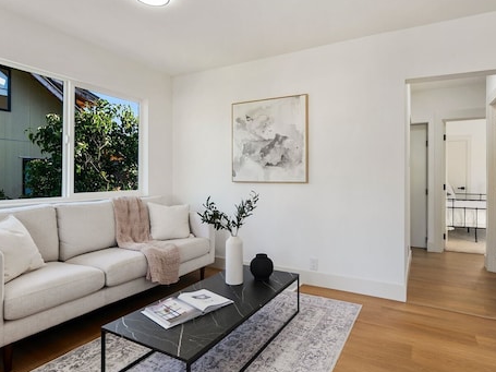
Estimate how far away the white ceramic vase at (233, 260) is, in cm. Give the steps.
Endpoints: (234, 235), (234, 285)
Physical span ≈ 36.6 cm
Span in the image = 285 - 235 = 50 px
Focal length ≈ 320 px
Distance from the camera = focal length * physical span / span in the image = 320 * 36.6 / 50 = 234.2 cm
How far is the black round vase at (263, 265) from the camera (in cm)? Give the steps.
Endpoints: (261, 253), (261, 281)
Physical span ≈ 21.5 cm
Span in the image = 281 - 253 = 28 px
Distance from the camera = focal length * physical span / span in the image = 320 * 21.5 / 28 = 245.7 cm
